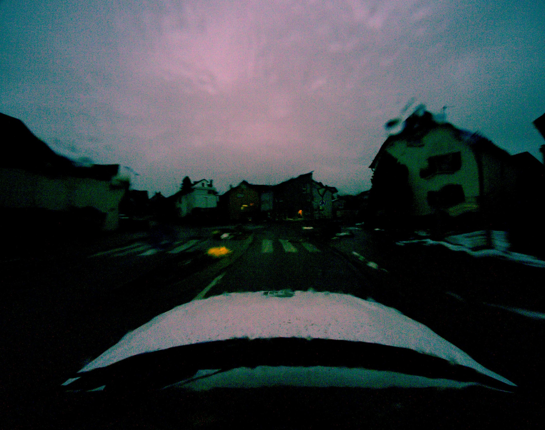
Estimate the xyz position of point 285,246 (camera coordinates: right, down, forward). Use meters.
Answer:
(0.41, 1.52, 9.65)

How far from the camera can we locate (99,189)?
19647 millimetres

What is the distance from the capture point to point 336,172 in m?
15.2

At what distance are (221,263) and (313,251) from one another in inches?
149

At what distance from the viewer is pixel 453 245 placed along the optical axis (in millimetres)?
7935

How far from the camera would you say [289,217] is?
4466cm

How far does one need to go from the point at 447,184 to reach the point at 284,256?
1628cm

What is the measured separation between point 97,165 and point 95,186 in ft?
13.1

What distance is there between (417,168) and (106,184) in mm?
29075

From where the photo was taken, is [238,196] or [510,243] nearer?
[510,243]

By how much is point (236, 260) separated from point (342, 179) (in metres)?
11.0

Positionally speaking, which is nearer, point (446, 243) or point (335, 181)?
point (446, 243)

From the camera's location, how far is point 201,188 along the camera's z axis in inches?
1663

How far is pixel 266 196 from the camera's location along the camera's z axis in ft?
173

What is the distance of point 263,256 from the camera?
7517 millimetres

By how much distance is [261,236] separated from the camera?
45.6 feet

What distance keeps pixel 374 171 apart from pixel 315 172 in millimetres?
6417

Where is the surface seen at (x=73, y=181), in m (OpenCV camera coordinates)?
(-18.53, -2.94, 18.67)

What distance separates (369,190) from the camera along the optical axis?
1855 centimetres

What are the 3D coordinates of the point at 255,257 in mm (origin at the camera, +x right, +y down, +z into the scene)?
(-733, 1529, 7298)

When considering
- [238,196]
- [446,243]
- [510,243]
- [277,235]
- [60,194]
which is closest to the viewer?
[510,243]

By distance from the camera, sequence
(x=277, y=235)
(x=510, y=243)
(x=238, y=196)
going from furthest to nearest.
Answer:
(x=238, y=196)
(x=277, y=235)
(x=510, y=243)
